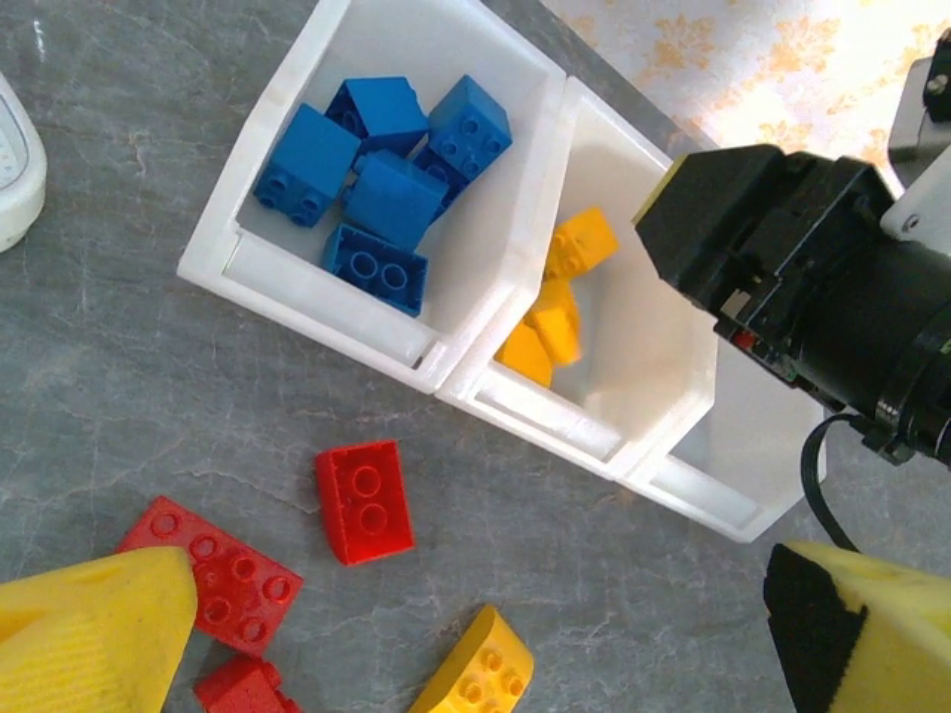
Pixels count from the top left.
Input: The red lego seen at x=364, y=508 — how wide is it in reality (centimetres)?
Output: 3.5 centimetres
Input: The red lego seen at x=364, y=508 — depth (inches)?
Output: 9.7 inches
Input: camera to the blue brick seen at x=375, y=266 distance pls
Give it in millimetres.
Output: 276 millimetres
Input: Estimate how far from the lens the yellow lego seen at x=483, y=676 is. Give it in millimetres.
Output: 258 millimetres
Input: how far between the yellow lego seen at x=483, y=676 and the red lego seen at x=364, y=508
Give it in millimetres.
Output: 94 millimetres
